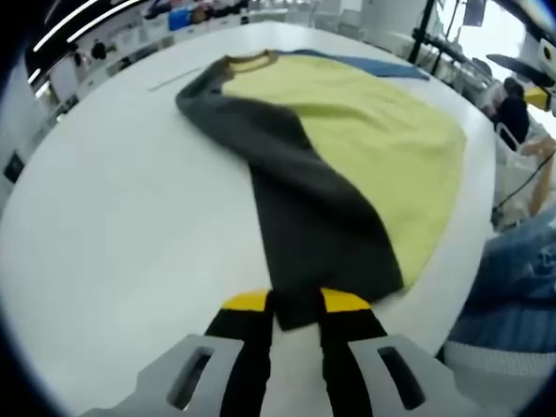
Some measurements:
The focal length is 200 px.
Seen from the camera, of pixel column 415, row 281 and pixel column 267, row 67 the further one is pixel column 267, row 67.
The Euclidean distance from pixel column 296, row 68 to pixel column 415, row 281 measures 0.365 meters.
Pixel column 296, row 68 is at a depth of 0.296 meters.
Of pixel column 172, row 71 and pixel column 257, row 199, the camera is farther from pixel column 172, row 71.
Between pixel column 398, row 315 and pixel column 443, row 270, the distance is 0.060 meters.
